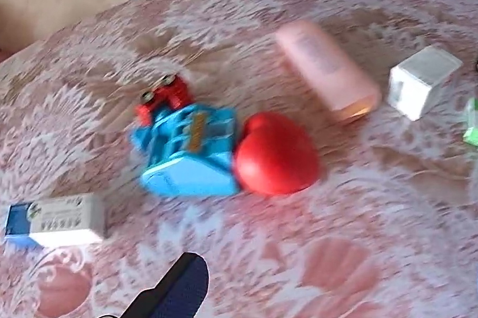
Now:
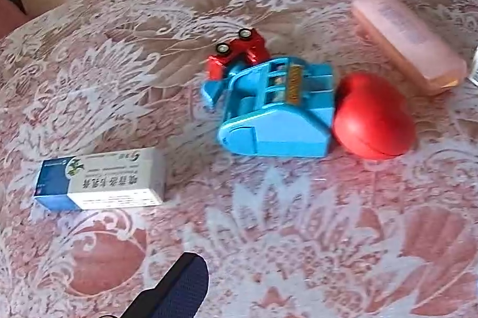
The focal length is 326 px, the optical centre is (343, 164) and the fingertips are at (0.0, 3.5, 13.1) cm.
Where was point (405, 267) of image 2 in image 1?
[304, 297]
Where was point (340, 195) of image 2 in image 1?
[248, 229]
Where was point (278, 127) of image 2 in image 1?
[187, 173]
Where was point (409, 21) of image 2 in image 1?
[324, 50]
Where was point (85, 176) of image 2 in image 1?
[41, 219]
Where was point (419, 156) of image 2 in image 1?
[326, 188]
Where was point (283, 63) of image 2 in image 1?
[191, 111]
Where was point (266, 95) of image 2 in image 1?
[174, 145]
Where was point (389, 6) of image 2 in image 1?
[308, 35]
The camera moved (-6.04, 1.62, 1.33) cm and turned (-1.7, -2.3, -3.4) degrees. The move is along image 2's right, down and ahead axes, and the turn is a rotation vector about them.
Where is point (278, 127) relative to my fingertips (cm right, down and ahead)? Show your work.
In image 1: (187, 173)
Lens distortion: too large to triangulate
Estimated depth ≈ 19.9 cm
Right of the camera = (x - centre x) * depth / focal length = (278 - 343) * 19.9 / 326 = -4.0 cm
Down from the camera = (y - centre y) * depth / focal length = (127 - 164) * 19.9 / 326 = -2.3 cm
From the fingertips = (right, down, depth) - fingertips = (-4.0, -2.3, 19.9) - (0.0, 3.5, 13.1) = (-4.0, -5.8, 6.8) cm
Between the fingers? no
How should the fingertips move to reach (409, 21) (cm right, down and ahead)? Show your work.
In image 1: (324, 50)
Lens distortion: too large to triangulate
Estimated depth ≈ 27.4 cm
Right of the camera ≈ 6.0 cm
Down from the camera ≈ -13.2 cm
From the fingertips = (right, down, depth) - fingertips = (6.0, -13.2, 27.4) - (0.0, 3.5, 13.1) = (6.0, -16.7, 14.3) cm
Between the fingers? no
